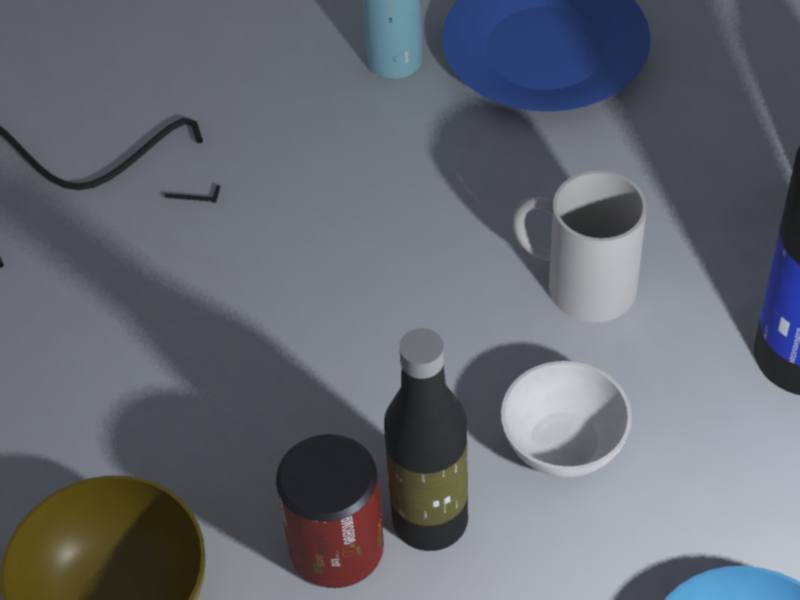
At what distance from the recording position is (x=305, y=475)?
1.211 meters

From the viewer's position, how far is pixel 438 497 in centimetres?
123.0

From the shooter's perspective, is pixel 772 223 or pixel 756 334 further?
pixel 772 223

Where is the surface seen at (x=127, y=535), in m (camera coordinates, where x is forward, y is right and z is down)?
(1.297, -0.212, 0.183)

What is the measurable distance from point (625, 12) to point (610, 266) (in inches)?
14.56

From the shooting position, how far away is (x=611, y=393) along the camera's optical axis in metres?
1.337

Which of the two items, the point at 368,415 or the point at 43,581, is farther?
the point at 368,415

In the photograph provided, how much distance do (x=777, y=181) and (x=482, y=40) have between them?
0.321 meters

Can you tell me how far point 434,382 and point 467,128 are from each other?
0.475 m

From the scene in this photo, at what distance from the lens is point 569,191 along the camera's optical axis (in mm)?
1383

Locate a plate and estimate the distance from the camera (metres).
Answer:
(546, 50), 1.615 metres

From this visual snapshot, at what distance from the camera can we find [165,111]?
1.591 meters

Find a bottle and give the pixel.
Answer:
[426,448]

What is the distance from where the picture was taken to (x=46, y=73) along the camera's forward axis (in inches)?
64.12

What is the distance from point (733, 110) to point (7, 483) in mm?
741

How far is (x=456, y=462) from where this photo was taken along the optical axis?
1207 mm

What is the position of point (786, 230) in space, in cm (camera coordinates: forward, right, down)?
(125.1, 29.0, -5.2)

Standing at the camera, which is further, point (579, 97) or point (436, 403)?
point (579, 97)

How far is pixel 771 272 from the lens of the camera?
1.309m
